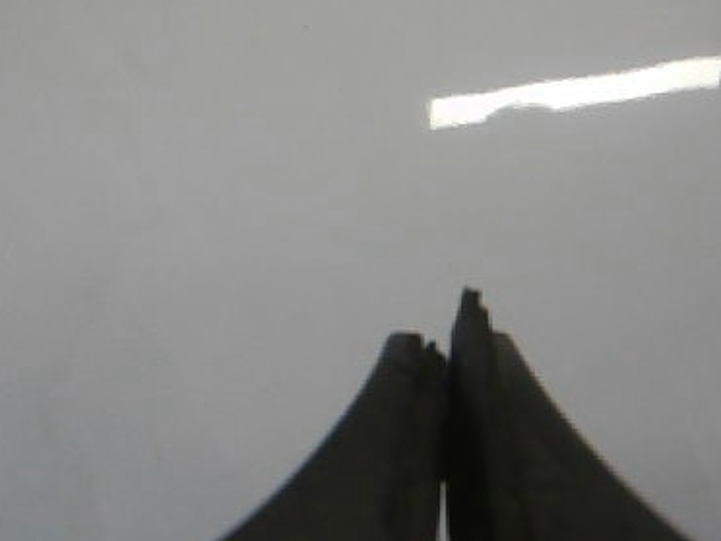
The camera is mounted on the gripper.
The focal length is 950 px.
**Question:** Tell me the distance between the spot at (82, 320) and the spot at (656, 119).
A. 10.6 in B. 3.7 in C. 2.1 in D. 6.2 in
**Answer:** A.

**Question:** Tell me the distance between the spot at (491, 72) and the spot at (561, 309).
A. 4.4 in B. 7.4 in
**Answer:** A.

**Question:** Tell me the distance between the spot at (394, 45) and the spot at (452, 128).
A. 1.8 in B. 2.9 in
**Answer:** A.

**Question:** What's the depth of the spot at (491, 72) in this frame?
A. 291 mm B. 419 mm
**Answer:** B.

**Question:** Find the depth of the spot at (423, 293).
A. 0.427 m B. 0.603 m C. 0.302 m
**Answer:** A.

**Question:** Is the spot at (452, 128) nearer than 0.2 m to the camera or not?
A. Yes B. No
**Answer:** B.

